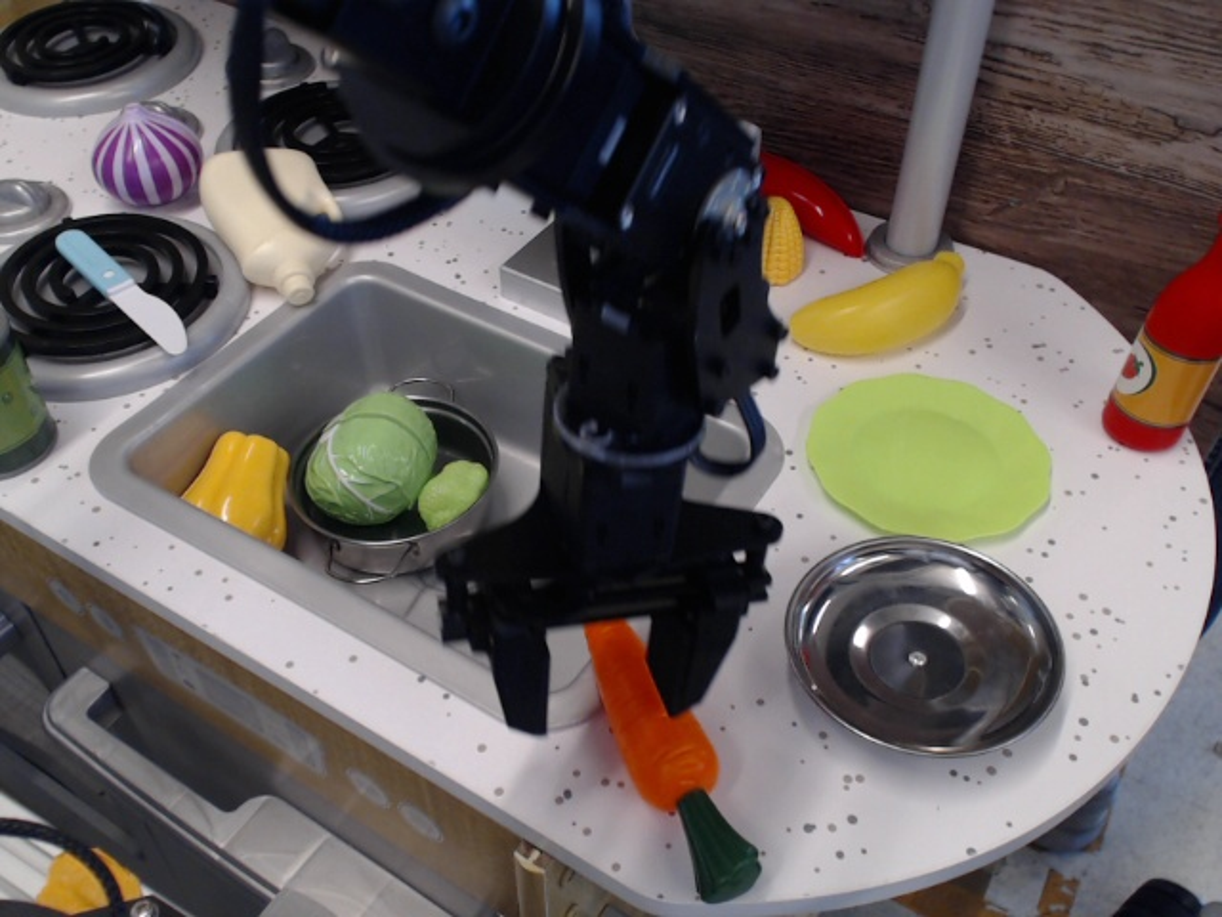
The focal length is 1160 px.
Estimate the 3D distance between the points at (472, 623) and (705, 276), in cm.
12.8
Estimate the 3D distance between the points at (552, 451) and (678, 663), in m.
0.080
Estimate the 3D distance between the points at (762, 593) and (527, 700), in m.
0.078
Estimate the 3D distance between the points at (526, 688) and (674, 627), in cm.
5.2
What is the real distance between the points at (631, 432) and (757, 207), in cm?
6.5
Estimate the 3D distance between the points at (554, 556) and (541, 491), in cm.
2.8
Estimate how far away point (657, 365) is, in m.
0.275
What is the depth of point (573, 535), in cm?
31.6
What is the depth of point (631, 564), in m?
0.321
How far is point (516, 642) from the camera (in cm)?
32.3
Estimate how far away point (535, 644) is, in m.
0.326
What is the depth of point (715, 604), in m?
0.337
